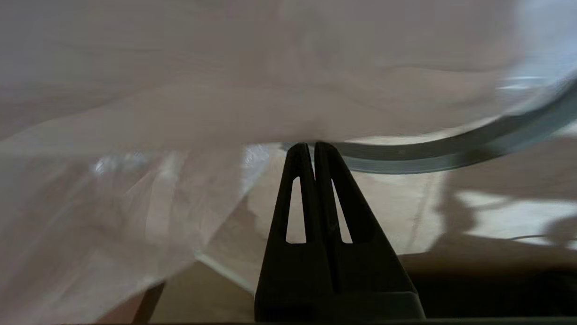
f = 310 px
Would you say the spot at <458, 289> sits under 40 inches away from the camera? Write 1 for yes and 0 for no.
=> 1
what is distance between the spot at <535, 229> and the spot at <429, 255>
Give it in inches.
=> 4.6 inches.
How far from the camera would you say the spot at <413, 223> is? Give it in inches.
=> 15.2 inches.
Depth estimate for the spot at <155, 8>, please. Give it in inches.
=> 8.3 inches.
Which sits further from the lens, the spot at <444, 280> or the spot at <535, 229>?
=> The spot at <444, 280>.
